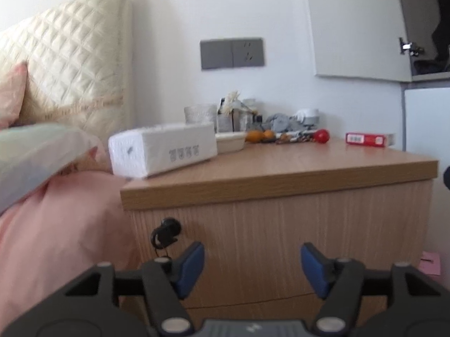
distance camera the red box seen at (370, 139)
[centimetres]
roughly 44 cm
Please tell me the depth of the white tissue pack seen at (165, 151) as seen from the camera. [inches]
roughly 12 in
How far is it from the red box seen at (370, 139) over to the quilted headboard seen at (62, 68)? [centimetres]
roughly 71 cm
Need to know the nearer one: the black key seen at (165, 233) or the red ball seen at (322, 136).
the black key
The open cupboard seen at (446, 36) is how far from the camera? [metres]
roughly 0.63 m
